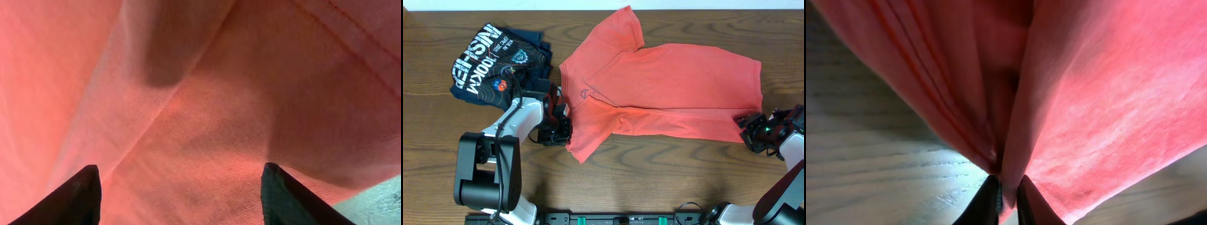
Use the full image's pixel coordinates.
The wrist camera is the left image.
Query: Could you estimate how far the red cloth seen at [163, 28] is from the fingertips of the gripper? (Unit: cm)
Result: 5.8 cm.
